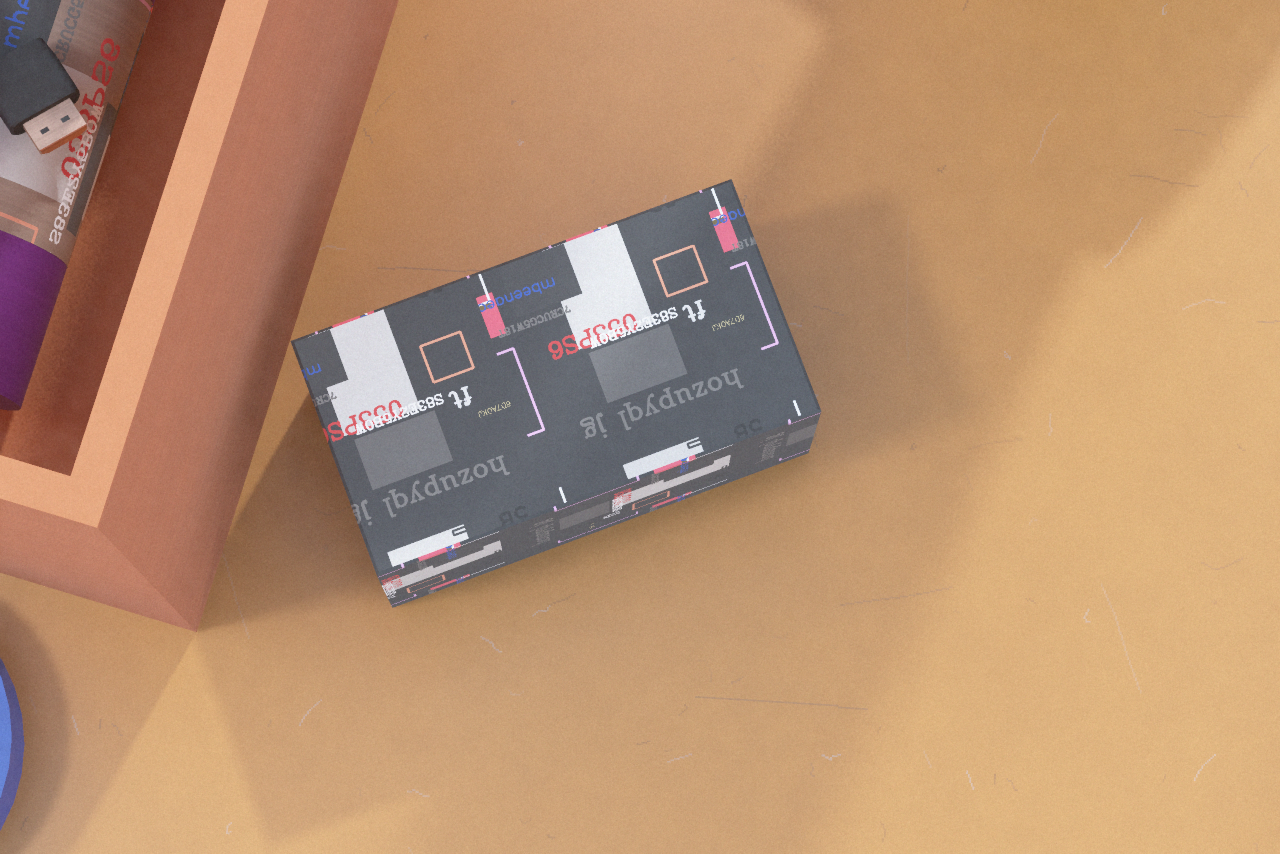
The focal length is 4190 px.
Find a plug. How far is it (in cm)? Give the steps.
Location: (39, 97)
Edge pixels: (10, 52), (63, 144)
Apparent span = sqrt((63 - 10)^2 + (144 - 52)^2) = 106 px
Real span ≈ 2.8 cm
Distance from the camera = focal length * real span / apparent span = 4190 * 2.8 / 106 = 110.7 cm
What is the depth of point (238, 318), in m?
1.040
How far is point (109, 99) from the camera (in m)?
1.118
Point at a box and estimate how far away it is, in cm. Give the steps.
Location: (560, 393)
Edge pixels: (340, 474), (781, 310)
Apparent span = sqrt((781 - 340)^2 + (474 - 310)^2) = 471 px
Real span ≈ 12.1 cm
Distance from the camera = focal length * real span / apparent span = 4190 * 12.1 / 471 = 107.6 cm
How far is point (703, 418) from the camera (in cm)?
107.2
